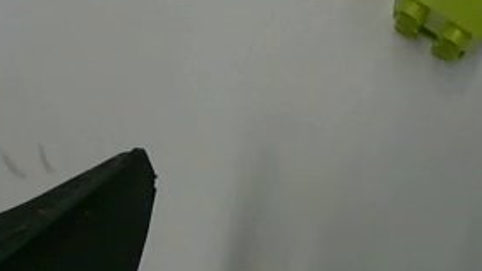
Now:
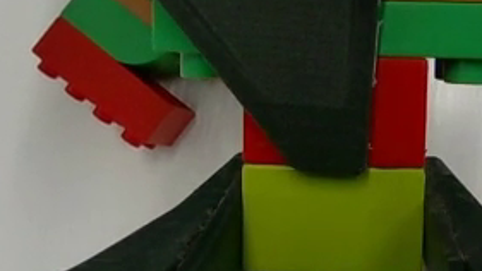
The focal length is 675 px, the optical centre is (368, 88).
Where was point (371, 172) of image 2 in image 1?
moved
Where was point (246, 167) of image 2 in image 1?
on the gripper
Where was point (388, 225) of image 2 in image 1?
moved
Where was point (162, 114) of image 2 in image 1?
out of view
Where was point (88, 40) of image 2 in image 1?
out of view
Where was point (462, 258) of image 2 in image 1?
on the gripper
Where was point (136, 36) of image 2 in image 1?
out of view
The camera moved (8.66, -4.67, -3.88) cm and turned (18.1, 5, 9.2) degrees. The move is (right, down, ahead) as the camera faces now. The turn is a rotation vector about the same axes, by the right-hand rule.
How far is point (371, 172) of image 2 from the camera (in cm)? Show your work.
Same point in image 1: it moved, so can't triangulate
Estimated depth ≈ 12.0 cm
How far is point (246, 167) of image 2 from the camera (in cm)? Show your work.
Same point in image 1: it moves with the camera, so can't triangulate
Estimated depth ≈ 11.9 cm
